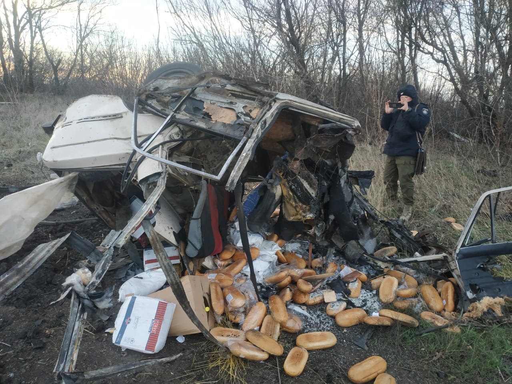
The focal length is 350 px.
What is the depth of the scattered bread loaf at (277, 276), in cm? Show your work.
Endpoints: (264, 283), (288, 272)
True size ≈ 25.1 cm
Apparent size = √((288 − 264)² + (283 − 272)²) = 26 px
Depth = focal length × true size ÷ apparent size = 350 × 25.1 ÷ 26 = 337.9 cm
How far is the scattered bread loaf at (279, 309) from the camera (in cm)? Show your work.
Endpoints: (274, 294), (282, 324)
True size ≈ 26.1 cm
Apparent size = √((282 − 274)² + (324 − 294)²) = 31 px
Depth = focal length × true size ÷ apparent size = 350 × 26.1 ÷ 31 = 294.7 cm
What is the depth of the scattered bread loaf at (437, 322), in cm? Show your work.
Endpoints: (420, 313), (460, 331)
True size ≈ 35.7 cm
Apparent size = √((460 − 420)² + (331 − 313)²) = 44 px
Depth = focal length × true size ÷ apparent size = 350 × 35.7 ÷ 44 = 284.0 cm
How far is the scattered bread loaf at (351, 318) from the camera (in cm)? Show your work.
Endpoints: (335, 322), (366, 312)
True size ≈ 26.6 cm
Apparent size = √((366 − 335)² + (322 − 312)²) = 33 px
Depth = focal length × true size ÷ apparent size = 350 × 26.6 ÷ 33 = 282.1 cm
